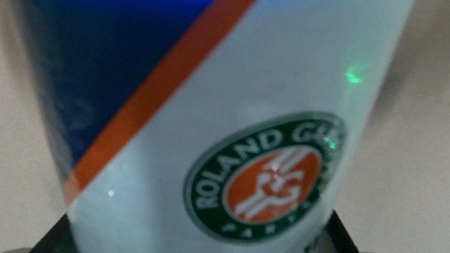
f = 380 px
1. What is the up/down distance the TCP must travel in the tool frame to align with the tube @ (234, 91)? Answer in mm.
71 millimeters up
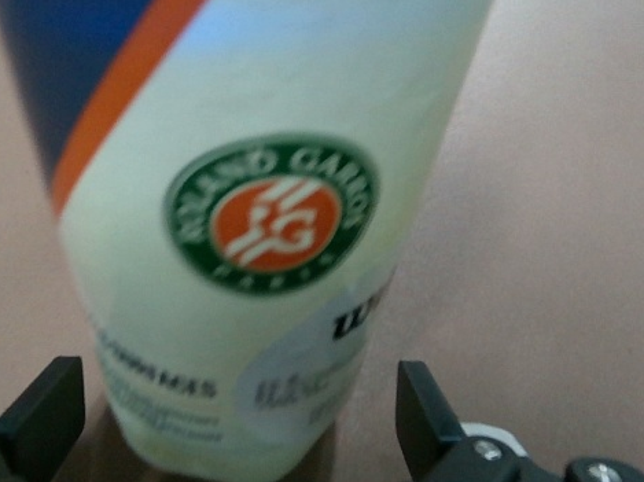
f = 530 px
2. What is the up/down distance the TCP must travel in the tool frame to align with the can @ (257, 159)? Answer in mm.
75 millimeters up
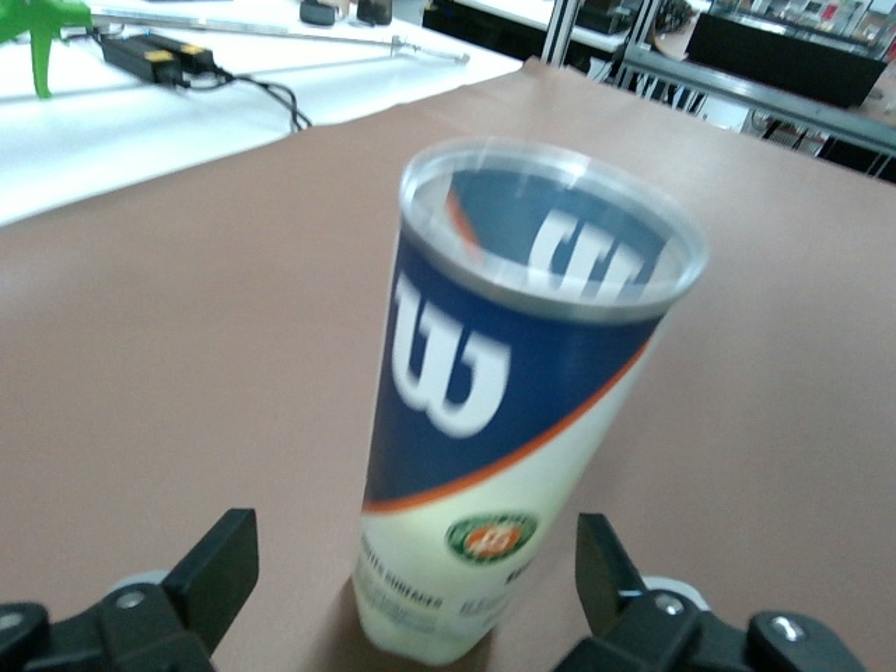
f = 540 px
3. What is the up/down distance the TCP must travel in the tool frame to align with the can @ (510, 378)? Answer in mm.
57 millimeters up
